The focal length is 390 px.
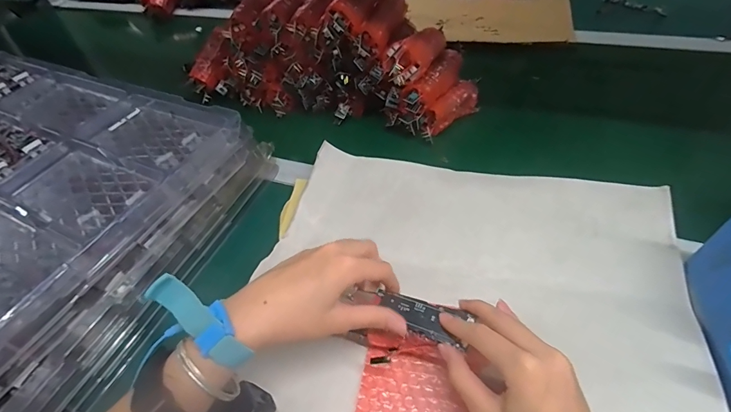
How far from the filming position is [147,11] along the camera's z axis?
3.020ft

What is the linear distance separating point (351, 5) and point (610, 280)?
414mm

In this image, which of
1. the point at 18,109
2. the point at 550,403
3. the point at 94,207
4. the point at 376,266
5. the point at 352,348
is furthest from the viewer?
the point at 18,109

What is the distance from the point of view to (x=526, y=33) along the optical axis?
27.78 inches

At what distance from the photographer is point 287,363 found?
1.102ft

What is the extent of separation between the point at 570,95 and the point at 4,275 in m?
0.708

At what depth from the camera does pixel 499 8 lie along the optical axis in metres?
0.786

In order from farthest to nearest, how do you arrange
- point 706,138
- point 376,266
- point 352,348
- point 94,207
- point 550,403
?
point 706,138 → point 94,207 → point 352,348 → point 376,266 → point 550,403

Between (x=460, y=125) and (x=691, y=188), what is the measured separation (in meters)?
0.278

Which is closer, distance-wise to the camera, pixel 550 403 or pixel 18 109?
pixel 550 403

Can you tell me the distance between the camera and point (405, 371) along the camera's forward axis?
32.8 cm

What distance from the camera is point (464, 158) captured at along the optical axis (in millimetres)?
525

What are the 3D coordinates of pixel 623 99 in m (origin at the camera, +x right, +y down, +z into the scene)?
(0.370, -0.153, 0.559)

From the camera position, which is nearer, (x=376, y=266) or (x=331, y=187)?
(x=376, y=266)

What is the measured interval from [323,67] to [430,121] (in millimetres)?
175

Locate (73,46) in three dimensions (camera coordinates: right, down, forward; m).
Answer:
(-0.846, -0.463, 1.128)

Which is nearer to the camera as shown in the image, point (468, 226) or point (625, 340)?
point (625, 340)

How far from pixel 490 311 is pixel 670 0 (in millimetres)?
805

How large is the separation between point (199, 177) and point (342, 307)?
22.4cm

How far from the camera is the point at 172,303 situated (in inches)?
9.79

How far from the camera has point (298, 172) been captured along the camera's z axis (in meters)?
0.539

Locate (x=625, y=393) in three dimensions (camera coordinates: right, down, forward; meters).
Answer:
(0.193, 0.140, 0.290)

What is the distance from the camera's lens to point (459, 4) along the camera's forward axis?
2.652 feet
